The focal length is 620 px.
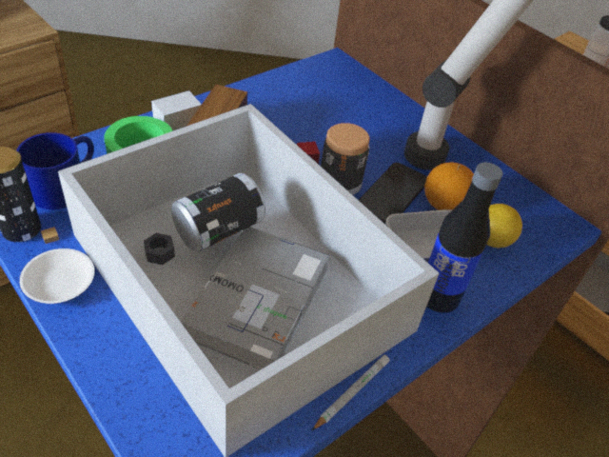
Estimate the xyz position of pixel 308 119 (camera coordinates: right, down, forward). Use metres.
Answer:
(0.008, -0.200, 1.130)

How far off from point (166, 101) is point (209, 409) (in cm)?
57.0

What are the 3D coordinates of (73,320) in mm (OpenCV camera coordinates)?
(-294, 117, 784)

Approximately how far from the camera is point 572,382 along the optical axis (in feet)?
6.202

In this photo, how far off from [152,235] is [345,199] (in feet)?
0.909

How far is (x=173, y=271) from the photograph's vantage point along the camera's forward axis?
2.787ft

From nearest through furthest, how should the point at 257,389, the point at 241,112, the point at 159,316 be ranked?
the point at 257,389, the point at 159,316, the point at 241,112

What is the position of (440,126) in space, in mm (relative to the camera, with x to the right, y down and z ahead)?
(222, -167, 1007)

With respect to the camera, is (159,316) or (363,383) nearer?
(159,316)

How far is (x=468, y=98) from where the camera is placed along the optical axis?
43.18 inches

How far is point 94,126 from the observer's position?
2537mm

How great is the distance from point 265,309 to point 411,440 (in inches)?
43.52

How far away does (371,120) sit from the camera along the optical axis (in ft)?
3.759

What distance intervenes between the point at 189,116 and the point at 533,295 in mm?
713

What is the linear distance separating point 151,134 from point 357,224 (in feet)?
1.345

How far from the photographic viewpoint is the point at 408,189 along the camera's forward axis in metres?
1.006

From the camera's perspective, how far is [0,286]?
1.923 m

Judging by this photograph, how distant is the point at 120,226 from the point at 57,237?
0.087m

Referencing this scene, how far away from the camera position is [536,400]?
1.835m

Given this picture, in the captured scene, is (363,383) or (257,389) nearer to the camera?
(257,389)

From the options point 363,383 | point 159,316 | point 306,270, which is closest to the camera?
point 159,316

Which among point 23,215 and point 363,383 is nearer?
point 363,383

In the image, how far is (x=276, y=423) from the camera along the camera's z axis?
710 mm
